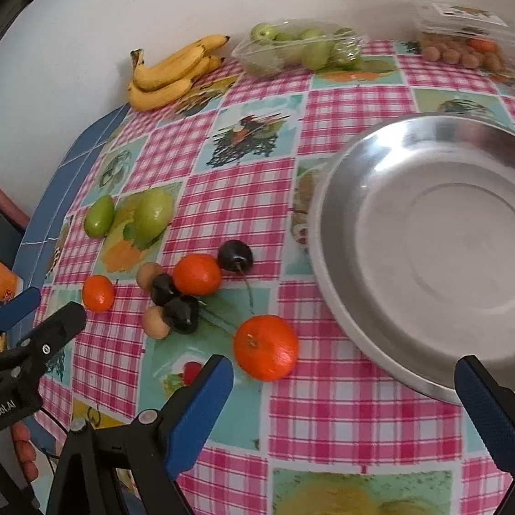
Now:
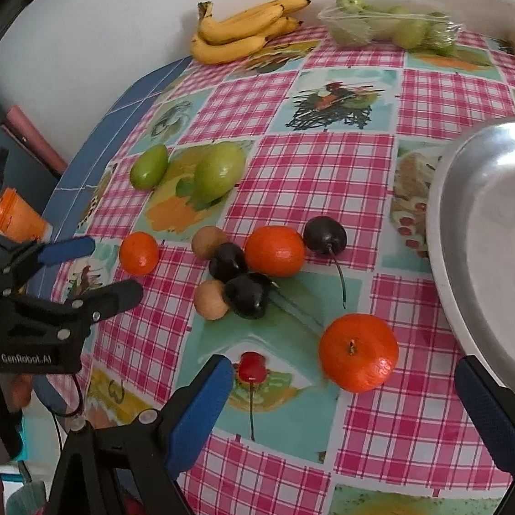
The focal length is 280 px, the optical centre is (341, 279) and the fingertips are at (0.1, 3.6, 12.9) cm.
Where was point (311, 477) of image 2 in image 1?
[252, 464]
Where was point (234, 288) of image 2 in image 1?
[171, 310]
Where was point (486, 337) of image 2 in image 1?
[384, 322]
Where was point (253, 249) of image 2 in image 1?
[178, 276]
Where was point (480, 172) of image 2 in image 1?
[366, 174]
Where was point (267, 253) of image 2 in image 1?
[188, 277]
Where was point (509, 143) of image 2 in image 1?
[394, 142]
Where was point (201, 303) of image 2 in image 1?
[147, 326]
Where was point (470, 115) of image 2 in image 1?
[367, 123]
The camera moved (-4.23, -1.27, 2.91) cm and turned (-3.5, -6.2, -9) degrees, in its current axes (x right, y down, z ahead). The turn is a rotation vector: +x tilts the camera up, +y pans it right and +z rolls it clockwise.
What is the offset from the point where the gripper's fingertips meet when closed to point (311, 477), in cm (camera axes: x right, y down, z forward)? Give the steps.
Same point in image 1: (252, 464)
Lens distortion: large, but it mostly cancels out here
Corrected for the turn = (252, 464) rotated by (3.5, 6.2, 9) degrees = (262, 422)
Disparity in y = 422 - 477 = -55 px
Pixels from centre = 422 - 279 = 143 px
Depth = (focal length * move down - pixels from centre * move ahead) / disparity = (280 * (-1.27) - 143 * 2.91) / (-55) = (-355.6 - 416.13) / (-55) = -771.73 / (-55) = 14.0 cm
Right of the camera: about -1.9 cm
Down from the camera: about 12.1 cm
From the fingertips = (right, down, depth) - fingertips = (-1.9, 12.1, 14.0) - (0.1, 3.6, 12.9) = (-2.0, 8.5, 1.1) cm
Between the fingers? no
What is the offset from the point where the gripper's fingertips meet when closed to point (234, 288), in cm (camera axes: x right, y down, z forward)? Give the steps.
Same point in image 1: (171, 310)
Lens distortion: too large to triangulate
Depth by eye: about 16.1 cm
Right of the camera: about -6.5 cm
Down from the camera: about 0.5 cm
From the fingertips = (right, down, depth) - fingertips = (-6.5, 0.5, 16.1) - (0.1, 3.6, 12.9) = (-6.6, -3.1, 3.2) cm
Between the fingers? no
